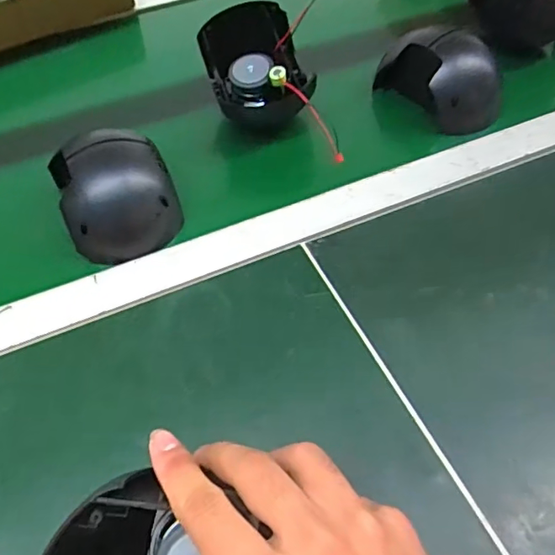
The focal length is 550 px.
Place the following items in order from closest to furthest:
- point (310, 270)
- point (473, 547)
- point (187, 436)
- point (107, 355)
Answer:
point (473, 547), point (187, 436), point (107, 355), point (310, 270)

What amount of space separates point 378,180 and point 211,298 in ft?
0.63

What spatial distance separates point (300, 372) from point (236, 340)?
0.05m

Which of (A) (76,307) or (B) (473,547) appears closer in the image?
(B) (473,547)

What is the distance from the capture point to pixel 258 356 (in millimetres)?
380

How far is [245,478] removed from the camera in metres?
0.24

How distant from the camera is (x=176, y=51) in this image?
29.03 inches

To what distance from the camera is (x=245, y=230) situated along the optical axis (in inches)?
17.76

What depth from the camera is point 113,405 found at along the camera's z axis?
361mm

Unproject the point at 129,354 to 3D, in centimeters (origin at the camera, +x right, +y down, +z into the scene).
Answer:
(-10.3, 5.4, 38.3)

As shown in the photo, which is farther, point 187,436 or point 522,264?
point 522,264

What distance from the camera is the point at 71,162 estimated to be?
0.43 meters

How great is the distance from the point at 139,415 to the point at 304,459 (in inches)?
5.76

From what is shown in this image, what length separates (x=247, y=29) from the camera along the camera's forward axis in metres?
0.53

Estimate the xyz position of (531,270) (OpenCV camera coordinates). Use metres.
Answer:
(0.200, -0.006, 0.431)

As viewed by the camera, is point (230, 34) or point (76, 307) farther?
point (230, 34)

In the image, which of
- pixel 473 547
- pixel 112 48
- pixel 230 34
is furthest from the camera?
pixel 112 48

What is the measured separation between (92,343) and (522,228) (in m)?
0.35

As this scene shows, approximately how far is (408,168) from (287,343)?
8.53 inches

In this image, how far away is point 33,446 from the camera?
1.142ft

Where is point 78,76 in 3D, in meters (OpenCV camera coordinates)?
(-0.261, -0.265, 0.719)

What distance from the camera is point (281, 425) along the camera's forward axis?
1.138 feet

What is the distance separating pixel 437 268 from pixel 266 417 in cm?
18.4
